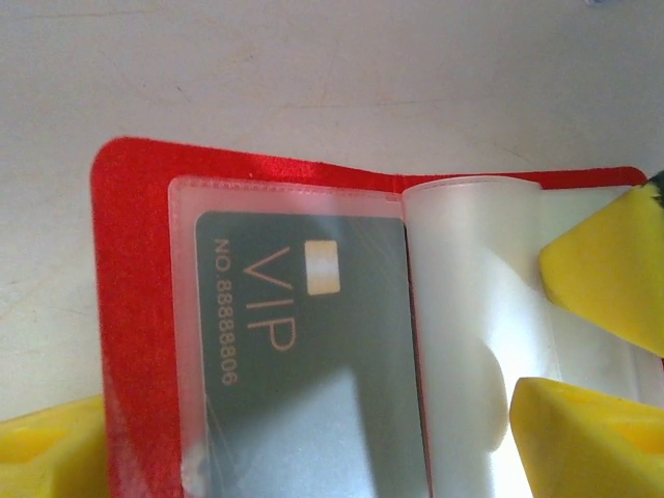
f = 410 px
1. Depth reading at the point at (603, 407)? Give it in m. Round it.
0.07 m.
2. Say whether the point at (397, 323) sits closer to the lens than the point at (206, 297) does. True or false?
False.
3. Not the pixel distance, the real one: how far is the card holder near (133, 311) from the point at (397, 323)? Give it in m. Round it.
0.06 m.
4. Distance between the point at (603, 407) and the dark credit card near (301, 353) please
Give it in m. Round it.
0.06 m.
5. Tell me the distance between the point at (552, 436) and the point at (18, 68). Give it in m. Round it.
0.14 m.
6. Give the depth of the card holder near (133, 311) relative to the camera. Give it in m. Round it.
0.06 m.
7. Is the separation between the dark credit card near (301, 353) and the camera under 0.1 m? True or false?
True.
